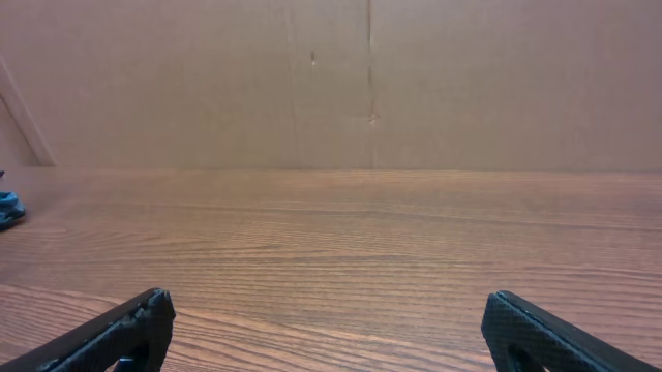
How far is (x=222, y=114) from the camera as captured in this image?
67.1 centimetres

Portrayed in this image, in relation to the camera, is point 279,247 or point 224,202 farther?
point 224,202

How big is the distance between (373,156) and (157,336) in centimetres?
56.7

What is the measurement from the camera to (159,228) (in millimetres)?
521

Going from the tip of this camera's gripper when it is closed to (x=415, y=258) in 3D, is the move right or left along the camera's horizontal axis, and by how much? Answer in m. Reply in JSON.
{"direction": "right", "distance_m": 0.103}

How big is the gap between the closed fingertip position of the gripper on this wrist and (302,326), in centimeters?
25.0

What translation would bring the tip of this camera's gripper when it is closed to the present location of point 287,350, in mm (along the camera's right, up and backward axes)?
(-36, -114, -204)

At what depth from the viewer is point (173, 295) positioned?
38.0cm

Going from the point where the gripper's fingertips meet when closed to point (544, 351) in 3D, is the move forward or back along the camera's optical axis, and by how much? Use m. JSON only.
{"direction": "back", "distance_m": 0.025}

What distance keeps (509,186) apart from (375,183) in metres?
0.21

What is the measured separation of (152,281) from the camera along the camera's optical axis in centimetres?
40.5

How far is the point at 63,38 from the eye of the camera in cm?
68.3

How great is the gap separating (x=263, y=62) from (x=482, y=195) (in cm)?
43.6

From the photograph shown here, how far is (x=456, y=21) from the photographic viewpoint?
50.3 centimetres

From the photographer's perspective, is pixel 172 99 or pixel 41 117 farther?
pixel 41 117

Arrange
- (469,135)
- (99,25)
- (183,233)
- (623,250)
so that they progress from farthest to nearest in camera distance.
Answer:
(99,25) → (469,135) → (183,233) → (623,250)

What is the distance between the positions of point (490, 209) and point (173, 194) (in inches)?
21.51

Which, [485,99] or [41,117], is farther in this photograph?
[41,117]

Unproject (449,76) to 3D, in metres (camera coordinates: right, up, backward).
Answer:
(0.196, 0.174, -0.539)

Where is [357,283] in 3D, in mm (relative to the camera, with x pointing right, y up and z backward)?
(32, -109, -368)

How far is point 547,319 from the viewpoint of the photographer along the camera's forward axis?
2.82 inches

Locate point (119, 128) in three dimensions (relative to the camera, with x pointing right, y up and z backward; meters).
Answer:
(-0.471, 0.127, -0.753)

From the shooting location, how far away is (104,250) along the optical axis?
1.569ft

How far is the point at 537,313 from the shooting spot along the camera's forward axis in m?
0.07

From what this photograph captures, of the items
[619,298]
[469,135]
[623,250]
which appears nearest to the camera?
[619,298]

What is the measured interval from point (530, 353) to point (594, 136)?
0.60 m

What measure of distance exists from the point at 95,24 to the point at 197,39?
0.22 meters
